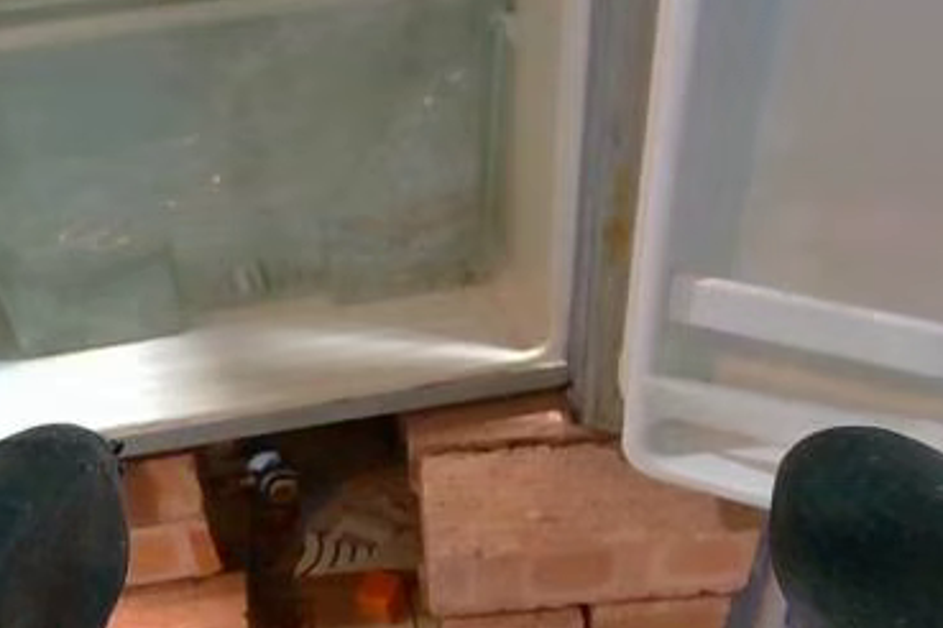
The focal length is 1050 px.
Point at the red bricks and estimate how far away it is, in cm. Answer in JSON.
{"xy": [553, 534], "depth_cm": 64.6}
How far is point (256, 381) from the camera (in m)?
0.690
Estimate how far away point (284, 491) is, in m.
0.914
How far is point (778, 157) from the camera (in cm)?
44.9
